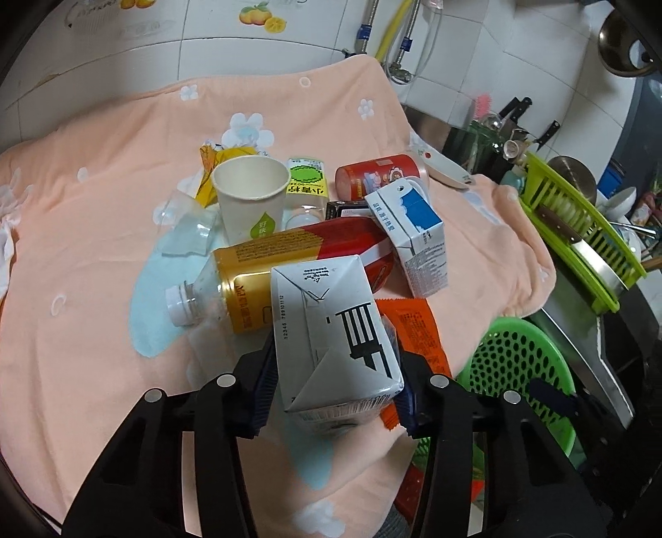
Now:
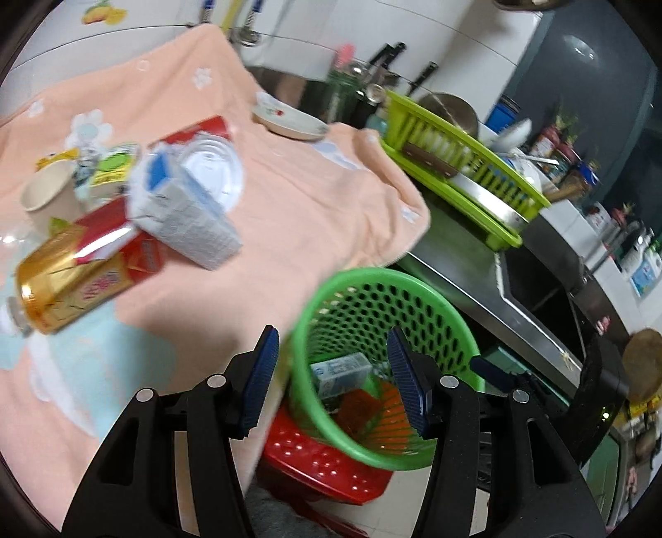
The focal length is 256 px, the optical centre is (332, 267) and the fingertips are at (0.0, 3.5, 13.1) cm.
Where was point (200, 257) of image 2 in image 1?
[418, 289]
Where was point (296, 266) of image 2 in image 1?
[477, 311]
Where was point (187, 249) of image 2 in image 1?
[415, 281]
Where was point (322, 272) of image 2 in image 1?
[492, 319]
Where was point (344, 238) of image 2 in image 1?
[505, 290]
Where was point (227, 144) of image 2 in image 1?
[421, 186]
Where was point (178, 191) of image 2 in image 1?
[441, 233]
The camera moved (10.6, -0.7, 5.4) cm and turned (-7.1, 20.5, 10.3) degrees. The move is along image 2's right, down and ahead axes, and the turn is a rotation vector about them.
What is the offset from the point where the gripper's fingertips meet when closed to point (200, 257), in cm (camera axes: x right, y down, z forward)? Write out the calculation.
Same point in image 1: (418, 289)
Lens distortion: too large to triangulate
Depth ≈ 19.5 cm
Right of the camera ≈ -11.2 cm
Down from the camera ≈ -0.9 cm
From the fingertips = (right, down, depth) - fingertips = (-11.2, -0.9, 19.5) - (0.0, 3.5, 13.1) = (-11.2, -4.4, 6.4) cm
Would the fingertips close on that exact spot? no
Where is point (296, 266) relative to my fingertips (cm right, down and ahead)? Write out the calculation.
Same point in image 1: (477, 311)
Lens distortion: too large to triangulate
Depth ≈ 25.7 cm
Right of the camera = (x - centre x) × depth / focal length = (296 - 332) × 25.7 / 256 = -3.6 cm
Down from the camera = (y - centre y) × depth / focal length = (266 - 267) × 25.7 / 256 = -0.1 cm
From the fingertips = (right, down, depth) - fingertips = (-3.6, -0.1, 25.7) - (0.0, 3.5, 13.1) = (-3.6, -3.6, 12.6) cm
Would the fingertips close on that exact spot? no
